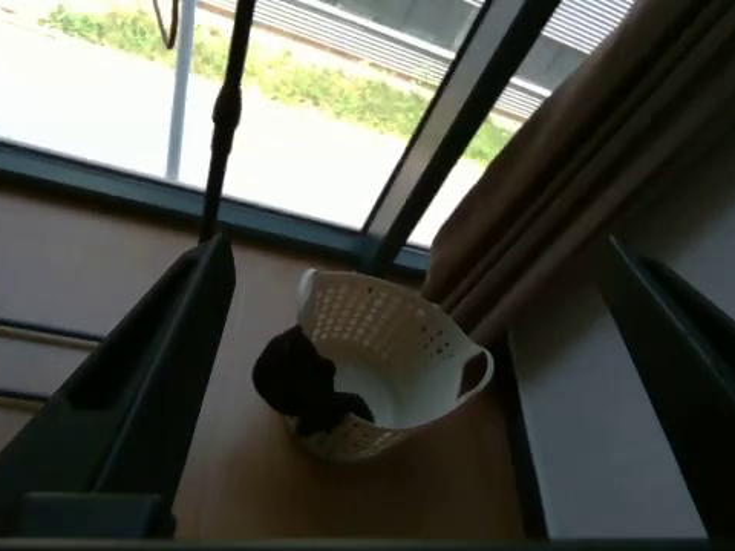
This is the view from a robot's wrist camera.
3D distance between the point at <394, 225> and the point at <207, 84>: 67.1 cm
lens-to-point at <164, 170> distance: 162.0 cm
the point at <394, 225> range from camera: 138.7 cm
